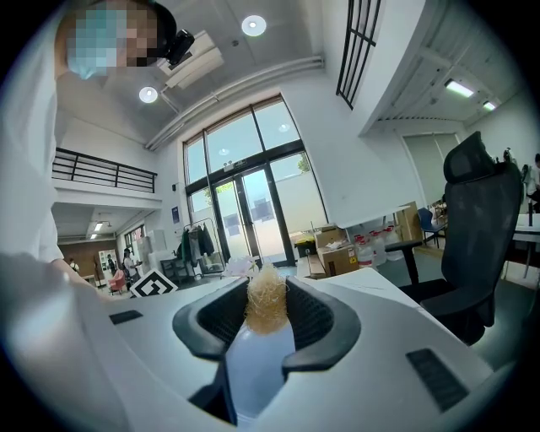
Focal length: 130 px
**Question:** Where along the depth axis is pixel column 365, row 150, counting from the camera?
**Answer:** 205 centimetres, roughly.

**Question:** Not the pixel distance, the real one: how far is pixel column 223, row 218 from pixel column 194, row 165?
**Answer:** About 195 centimetres, straight-line.

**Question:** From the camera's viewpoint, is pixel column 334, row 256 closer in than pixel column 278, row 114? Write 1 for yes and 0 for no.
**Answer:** 1

